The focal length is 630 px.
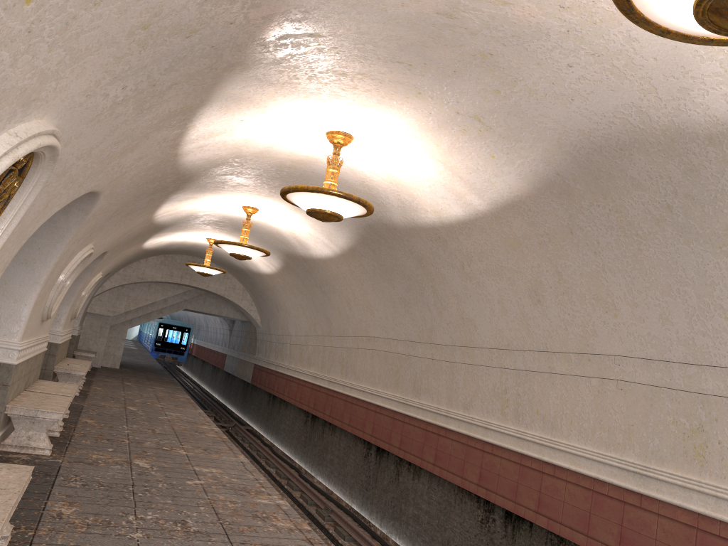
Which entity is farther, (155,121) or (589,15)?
(155,121)

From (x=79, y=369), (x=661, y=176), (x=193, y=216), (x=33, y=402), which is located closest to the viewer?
(x=661, y=176)

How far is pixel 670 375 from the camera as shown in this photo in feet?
18.0

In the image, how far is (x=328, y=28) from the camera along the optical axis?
4250mm

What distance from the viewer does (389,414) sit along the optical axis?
10832 mm

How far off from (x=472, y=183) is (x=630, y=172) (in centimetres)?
192

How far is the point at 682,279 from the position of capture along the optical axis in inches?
202

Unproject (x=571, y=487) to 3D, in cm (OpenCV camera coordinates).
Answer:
(214, 220, 648)

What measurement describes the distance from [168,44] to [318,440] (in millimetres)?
11787

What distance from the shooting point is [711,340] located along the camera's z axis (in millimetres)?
5052

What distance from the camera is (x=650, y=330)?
562 cm

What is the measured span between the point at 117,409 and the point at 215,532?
7.24 meters

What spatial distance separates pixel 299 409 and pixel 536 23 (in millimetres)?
13266

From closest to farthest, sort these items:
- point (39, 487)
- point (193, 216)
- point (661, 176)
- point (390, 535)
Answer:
1. point (661, 176)
2. point (39, 487)
3. point (390, 535)
4. point (193, 216)

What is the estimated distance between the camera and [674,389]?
17.7 ft

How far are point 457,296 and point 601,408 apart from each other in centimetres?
273

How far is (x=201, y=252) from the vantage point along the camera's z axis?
1878cm

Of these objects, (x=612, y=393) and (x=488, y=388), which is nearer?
(x=612, y=393)

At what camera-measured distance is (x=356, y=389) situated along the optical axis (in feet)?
40.7

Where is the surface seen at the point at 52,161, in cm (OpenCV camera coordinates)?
(-177, -64, 358)

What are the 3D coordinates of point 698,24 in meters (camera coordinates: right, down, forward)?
(1.26, -0.94, 2.38)

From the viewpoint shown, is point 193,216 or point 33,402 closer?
point 33,402

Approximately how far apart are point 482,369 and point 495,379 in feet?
1.09
